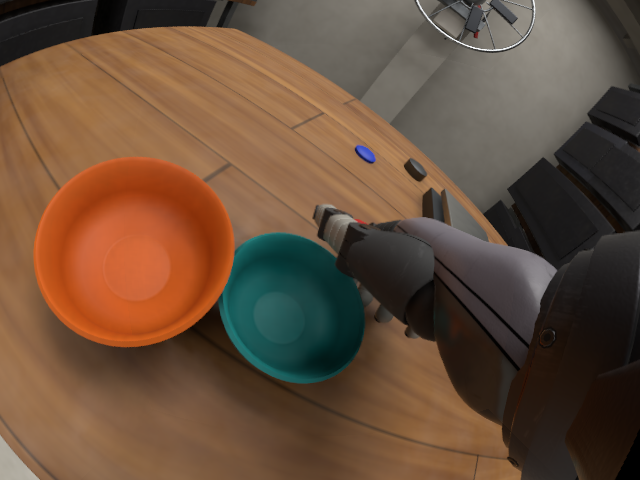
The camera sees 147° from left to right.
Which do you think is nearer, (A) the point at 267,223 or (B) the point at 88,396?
(B) the point at 88,396

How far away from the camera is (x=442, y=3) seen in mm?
1074

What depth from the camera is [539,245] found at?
1236 millimetres

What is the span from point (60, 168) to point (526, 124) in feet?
9.651

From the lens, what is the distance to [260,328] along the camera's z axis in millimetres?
136

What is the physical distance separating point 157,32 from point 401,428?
71.2 cm

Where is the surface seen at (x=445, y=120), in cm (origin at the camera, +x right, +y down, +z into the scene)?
(122.7, -116.8, 203.6)

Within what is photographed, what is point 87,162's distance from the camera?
0.127 metres

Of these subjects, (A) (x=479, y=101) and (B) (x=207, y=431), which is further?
(A) (x=479, y=101)

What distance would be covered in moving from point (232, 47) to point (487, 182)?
2.695 meters

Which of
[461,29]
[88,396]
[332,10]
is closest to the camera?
[88,396]

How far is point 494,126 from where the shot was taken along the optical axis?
1.855m

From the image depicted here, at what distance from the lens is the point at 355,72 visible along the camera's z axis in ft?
6.746

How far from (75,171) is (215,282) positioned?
0.154 meters

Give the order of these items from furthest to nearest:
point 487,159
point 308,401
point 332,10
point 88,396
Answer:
point 487,159 → point 332,10 → point 308,401 → point 88,396

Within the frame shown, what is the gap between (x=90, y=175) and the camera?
90 mm

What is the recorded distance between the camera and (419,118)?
2.127m

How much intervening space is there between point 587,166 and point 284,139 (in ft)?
7.046

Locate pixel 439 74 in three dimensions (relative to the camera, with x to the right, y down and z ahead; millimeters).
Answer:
(1114, -1543, 1785)

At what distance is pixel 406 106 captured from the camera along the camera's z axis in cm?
210.2

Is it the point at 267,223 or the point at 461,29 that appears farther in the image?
the point at 461,29

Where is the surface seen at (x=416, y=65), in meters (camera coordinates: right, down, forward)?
(0.759, -1.372, 1.527)

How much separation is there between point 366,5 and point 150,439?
278.6 centimetres
